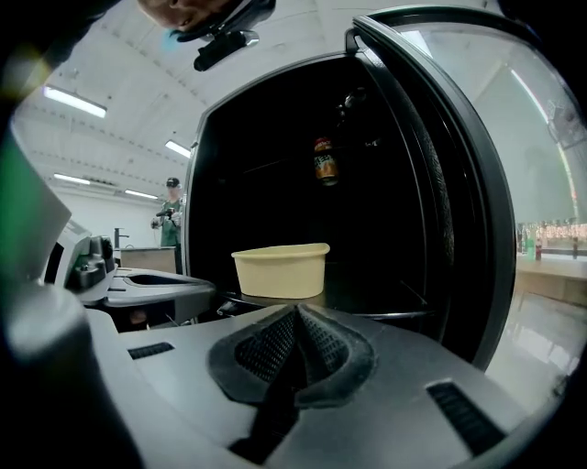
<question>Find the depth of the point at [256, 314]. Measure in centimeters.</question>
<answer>The distance between the lens and the point at [256, 314] is 8.1 cm.</answer>
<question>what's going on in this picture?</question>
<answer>a gripper is in front of an open dark cabinet or fridge with a pale yellow tub and a can inside, in a bright white room with people around.</answer>
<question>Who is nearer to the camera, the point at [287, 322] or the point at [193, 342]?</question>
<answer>Of the two, the point at [287, 322] and the point at [193, 342], the one nearest the camera is the point at [193, 342].</answer>
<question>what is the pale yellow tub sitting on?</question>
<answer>it's on the dark shelf or floor inside the open black cabinet.</answer>
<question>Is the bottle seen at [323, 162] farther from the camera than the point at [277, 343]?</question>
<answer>yes</answer>
